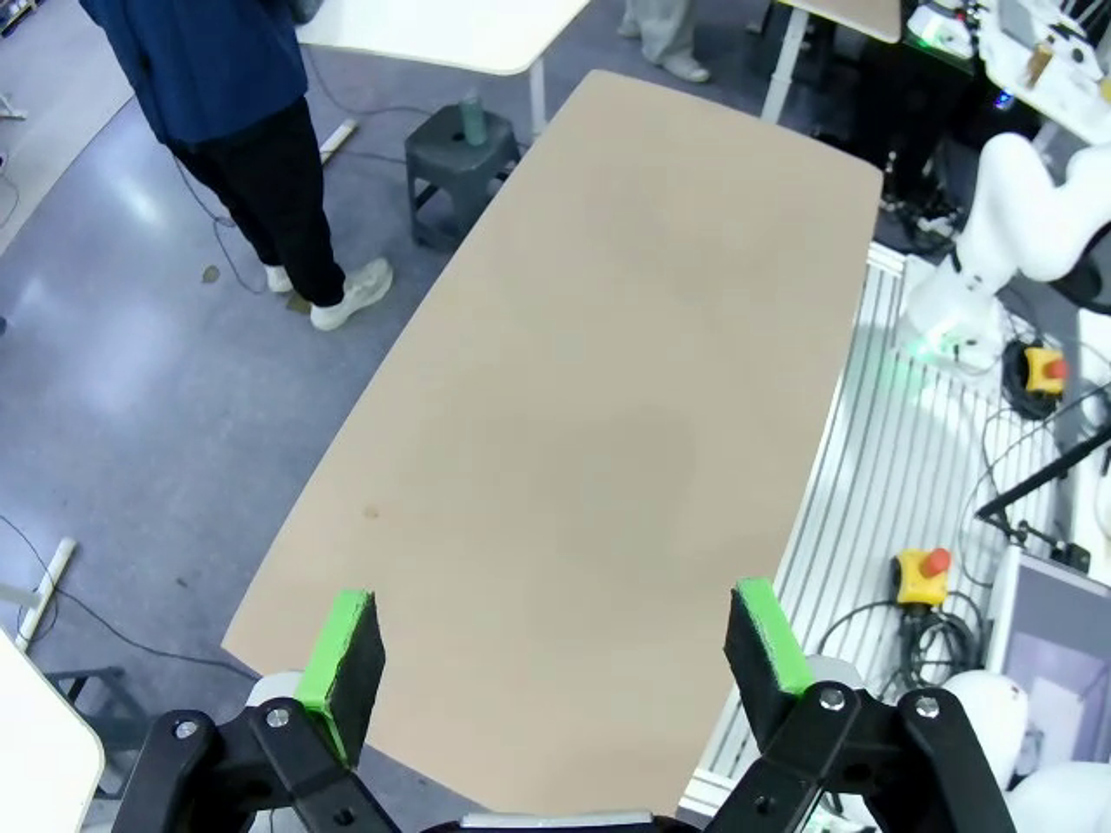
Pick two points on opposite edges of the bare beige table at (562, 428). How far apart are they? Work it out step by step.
Real size ~ 59.7 cm
Endpoints: (394, 344), (787, 541)
Size in pixels = sqrt((787 - 394)**2 + (541 - 344)**2) = 440 px
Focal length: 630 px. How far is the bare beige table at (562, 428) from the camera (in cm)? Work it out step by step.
Depth = focal length * real size / size in pixels = 630 * 59.7 / 440 = 85.5 cm
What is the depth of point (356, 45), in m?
1.190
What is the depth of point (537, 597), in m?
0.737
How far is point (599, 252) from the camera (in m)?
0.930
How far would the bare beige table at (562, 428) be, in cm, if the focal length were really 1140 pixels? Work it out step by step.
Depth = focal length * real size / size in pixels = 1140 * 59.7 / 440 = 154.7 cm
